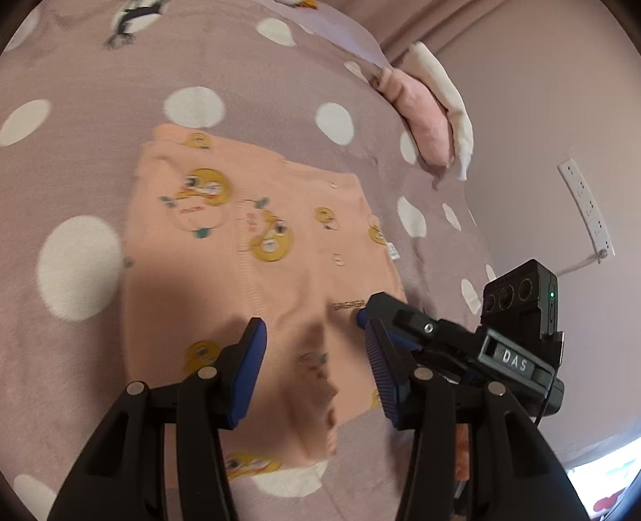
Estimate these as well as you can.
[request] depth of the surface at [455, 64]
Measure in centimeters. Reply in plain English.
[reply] The range from the camera to the surface at [455, 64] is 88.1 centimeters.
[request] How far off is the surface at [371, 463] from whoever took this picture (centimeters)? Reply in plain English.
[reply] The surface at [371, 463] has a depth from the camera of 15.8 centimeters.
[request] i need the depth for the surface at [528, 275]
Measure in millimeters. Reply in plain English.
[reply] The camera sees the surface at [528, 275] at a depth of 149 millimeters.
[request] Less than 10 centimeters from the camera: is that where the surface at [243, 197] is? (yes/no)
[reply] No
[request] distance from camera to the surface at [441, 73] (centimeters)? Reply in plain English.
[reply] From the lens, the surface at [441, 73] is about 34.0 centimeters away.
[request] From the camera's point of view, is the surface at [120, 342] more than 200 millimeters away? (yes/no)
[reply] No
